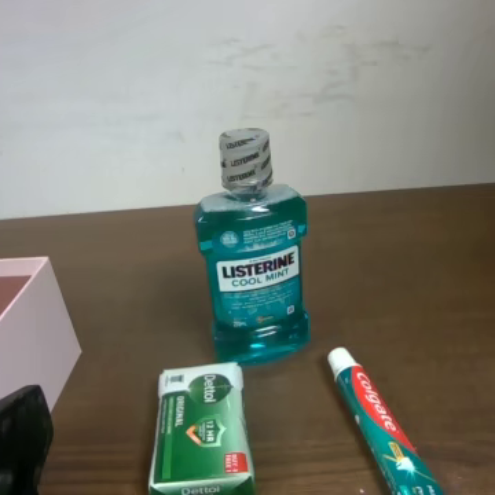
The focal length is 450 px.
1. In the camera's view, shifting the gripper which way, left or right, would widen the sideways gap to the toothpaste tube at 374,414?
left
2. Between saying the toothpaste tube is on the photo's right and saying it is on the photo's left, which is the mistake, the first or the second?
the second
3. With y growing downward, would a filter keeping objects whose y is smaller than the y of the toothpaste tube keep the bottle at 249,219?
yes
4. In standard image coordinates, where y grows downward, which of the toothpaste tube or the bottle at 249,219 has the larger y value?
the toothpaste tube
